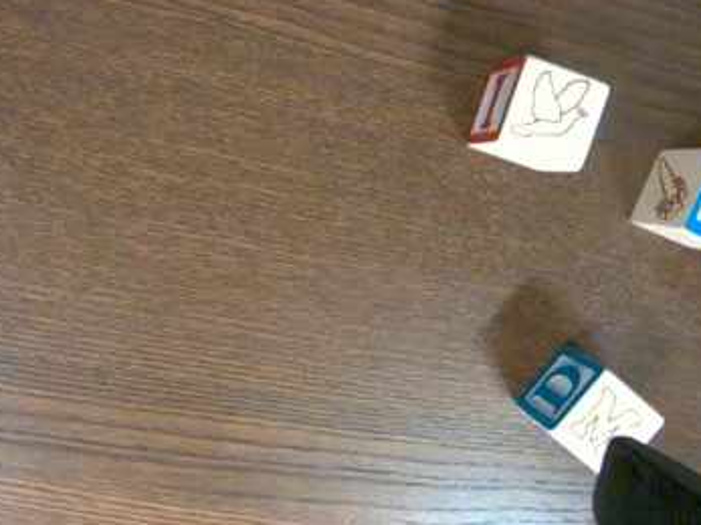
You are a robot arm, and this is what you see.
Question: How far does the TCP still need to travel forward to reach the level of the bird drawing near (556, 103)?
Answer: Approximately 13.9 cm

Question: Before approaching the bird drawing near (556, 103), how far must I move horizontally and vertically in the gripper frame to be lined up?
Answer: 9.0 cm to the right, then 2.1 cm up

